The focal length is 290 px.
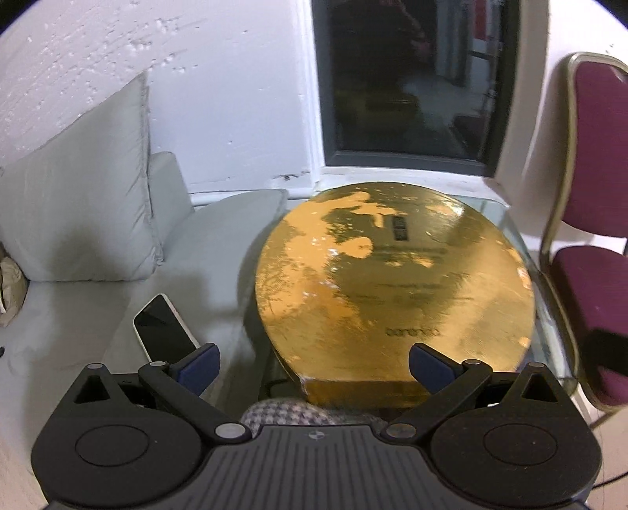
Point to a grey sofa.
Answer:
(98, 314)

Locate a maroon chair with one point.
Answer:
[593,251]

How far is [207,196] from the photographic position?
0.713 meters

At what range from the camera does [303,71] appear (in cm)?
49.6

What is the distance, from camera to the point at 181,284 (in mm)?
470

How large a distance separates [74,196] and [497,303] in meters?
0.860

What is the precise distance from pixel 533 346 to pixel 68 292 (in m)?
1.079

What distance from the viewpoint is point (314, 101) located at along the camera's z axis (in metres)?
0.591

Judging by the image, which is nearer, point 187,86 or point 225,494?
point 225,494

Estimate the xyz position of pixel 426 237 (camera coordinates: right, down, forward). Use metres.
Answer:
(0.148, -0.052, 0.379)

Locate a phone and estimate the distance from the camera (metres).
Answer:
(165,328), 0.402 metres

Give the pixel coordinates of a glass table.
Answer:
(550, 345)

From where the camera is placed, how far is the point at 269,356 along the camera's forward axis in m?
0.422

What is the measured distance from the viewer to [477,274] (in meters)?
0.336

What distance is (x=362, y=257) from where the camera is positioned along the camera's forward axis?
0.362 metres

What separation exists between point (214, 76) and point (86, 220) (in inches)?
17.18

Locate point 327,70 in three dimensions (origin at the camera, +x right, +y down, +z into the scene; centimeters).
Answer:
(2.2, -49.1, 57.5)

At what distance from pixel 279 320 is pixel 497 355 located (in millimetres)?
246

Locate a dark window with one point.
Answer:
(408,79)

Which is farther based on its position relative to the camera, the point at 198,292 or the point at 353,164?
the point at 353,164

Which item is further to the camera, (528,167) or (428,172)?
(428,172)

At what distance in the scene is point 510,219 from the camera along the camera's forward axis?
0.600 meters

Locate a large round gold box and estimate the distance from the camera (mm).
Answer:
(393, 283), 336 mm
